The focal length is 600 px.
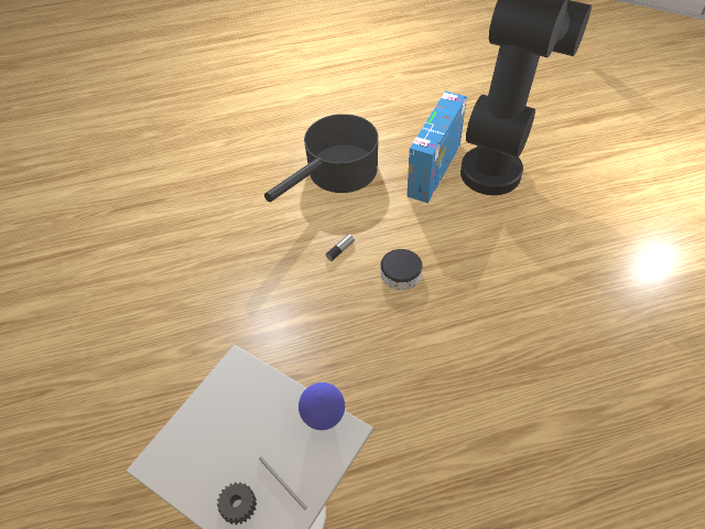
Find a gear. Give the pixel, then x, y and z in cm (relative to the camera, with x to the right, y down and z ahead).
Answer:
(231,497), at (-13.6, 26.4, 67.5)

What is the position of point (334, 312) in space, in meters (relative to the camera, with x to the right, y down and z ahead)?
(-0.036, 0.095, 1.186)

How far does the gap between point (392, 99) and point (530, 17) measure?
538 millimetres

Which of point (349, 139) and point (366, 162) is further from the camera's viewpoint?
point (349, 139)

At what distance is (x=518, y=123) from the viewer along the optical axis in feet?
4.021

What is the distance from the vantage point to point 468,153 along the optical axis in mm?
1401

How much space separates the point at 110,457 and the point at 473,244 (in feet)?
2.663

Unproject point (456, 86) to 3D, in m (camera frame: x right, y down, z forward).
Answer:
(0.281, -0.481, 1.614)

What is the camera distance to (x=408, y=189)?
134.9 centimetres

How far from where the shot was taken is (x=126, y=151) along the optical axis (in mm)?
1500

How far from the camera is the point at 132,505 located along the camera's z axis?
0.972 metres

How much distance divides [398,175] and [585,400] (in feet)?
2.136

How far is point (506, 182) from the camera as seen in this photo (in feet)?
4.394

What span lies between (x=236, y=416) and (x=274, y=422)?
5.0 centimetres

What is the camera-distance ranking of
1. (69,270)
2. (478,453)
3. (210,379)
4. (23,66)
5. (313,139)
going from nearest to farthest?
1. (210,379)
2. (478,453)
3. (69,270)
4. (313,139)
5. (23,66)

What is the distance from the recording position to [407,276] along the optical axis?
3.907ft

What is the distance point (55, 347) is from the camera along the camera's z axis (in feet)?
3.802

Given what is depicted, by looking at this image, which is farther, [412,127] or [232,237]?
[412,127]

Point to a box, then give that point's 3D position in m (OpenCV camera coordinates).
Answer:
[435,147], at (0.175, -0.246, 1.254)

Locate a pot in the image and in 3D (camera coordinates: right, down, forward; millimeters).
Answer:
(336, 147), at (-40, -290, 1477)

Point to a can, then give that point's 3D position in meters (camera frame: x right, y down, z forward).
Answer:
(401, 269), at (0.099, 0.010, 1.201)
